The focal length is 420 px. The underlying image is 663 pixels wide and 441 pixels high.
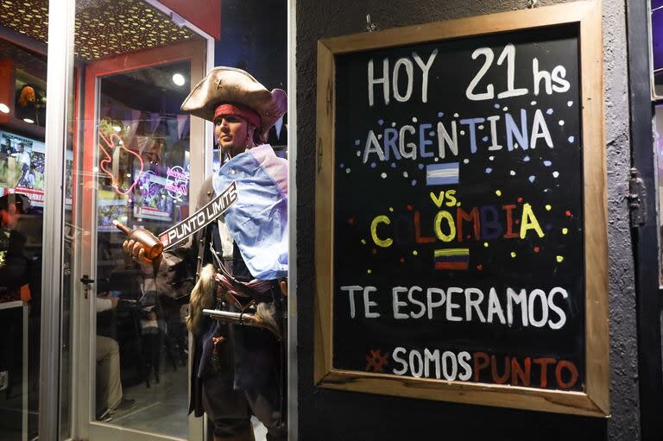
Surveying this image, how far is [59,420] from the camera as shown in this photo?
193 centimetres

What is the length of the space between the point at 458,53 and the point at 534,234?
62 centimetres

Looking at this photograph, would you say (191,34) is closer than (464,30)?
No

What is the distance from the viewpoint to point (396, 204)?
55.0 inches

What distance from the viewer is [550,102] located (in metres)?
1.26

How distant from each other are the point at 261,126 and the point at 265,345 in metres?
0.85

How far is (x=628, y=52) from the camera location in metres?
1.23

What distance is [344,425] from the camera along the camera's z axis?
1466 mm

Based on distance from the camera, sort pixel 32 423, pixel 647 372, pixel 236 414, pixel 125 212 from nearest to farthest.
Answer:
1. pixel 647 372
2. pixel 236 414
3. pixel 125 212
4. pixel 32 423

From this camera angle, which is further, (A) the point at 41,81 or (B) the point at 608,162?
(A) the point at 41,81

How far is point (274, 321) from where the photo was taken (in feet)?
5.18

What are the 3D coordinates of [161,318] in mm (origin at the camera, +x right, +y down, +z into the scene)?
(-809, 469, 2012)

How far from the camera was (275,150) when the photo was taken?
163 cm

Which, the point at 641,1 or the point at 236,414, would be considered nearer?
the point at 641,1

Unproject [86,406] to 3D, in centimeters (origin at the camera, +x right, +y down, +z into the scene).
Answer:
(-128, 97, 220)

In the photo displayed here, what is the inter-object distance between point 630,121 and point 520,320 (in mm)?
663

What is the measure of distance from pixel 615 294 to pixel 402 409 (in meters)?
0.74

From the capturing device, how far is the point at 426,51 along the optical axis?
1.39 metres

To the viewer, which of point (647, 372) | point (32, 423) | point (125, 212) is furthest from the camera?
point (32, 423)

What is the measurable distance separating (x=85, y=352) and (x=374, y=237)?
5.72ft

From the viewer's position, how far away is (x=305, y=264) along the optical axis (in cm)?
150

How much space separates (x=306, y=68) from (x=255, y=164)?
406mm

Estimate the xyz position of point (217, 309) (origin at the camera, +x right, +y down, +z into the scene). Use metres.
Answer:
(-0.45, 0.35, 1.66)
